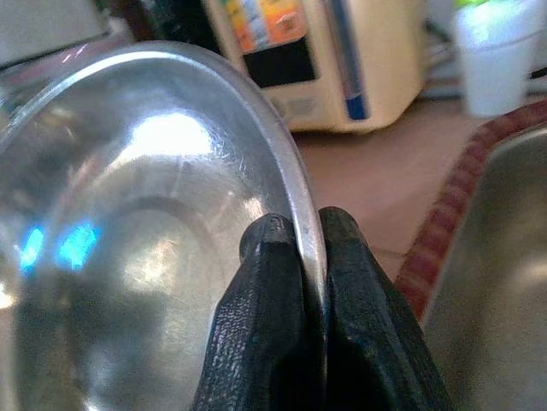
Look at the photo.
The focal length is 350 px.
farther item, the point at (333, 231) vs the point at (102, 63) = the point at (102, 63)
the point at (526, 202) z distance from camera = 10.0 in
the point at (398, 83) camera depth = 10.3 in
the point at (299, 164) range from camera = 3.1 in
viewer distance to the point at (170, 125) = 5.5 in
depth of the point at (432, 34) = 13.2 in
